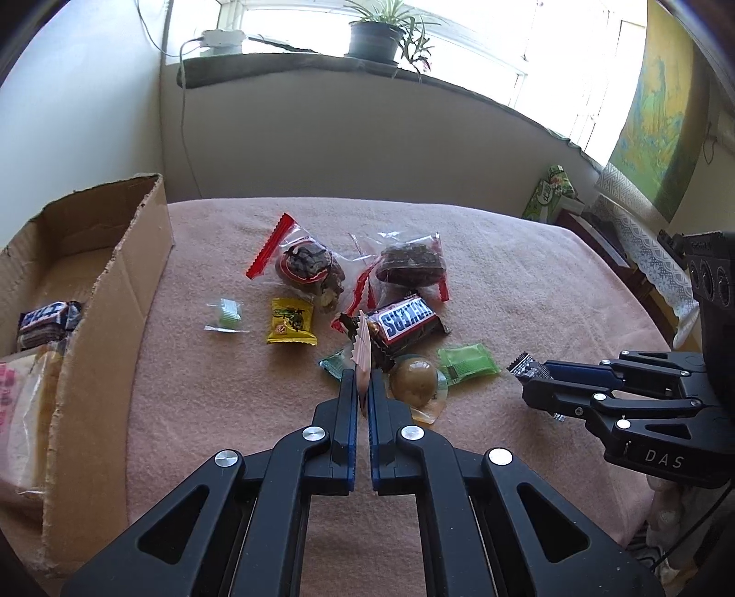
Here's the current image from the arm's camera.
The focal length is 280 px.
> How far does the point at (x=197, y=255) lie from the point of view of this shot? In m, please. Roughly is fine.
0.20
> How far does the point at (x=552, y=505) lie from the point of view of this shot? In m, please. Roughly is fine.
0.04
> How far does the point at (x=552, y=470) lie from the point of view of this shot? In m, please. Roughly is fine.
0.12
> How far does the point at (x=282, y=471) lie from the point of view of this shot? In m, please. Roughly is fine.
0.06
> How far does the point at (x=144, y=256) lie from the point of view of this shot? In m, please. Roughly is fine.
0.14
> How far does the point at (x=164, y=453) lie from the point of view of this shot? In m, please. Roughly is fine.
0.10
